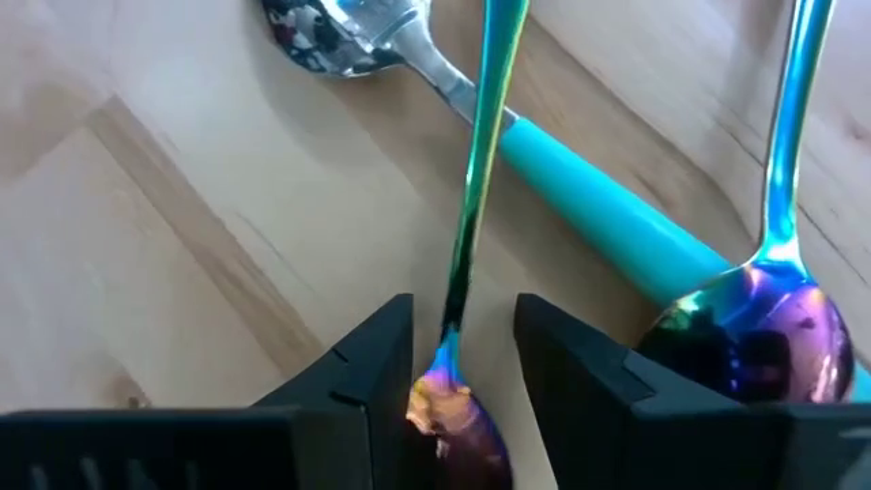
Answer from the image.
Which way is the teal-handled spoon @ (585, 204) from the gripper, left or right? Right.
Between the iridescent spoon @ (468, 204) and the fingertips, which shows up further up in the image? The iridescent spoon @ (468, 204).
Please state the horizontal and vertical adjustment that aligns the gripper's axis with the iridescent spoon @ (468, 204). 0.1 in to the left, 1.1 in up.
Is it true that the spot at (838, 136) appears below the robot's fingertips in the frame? No.
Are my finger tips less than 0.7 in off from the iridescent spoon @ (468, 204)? No.
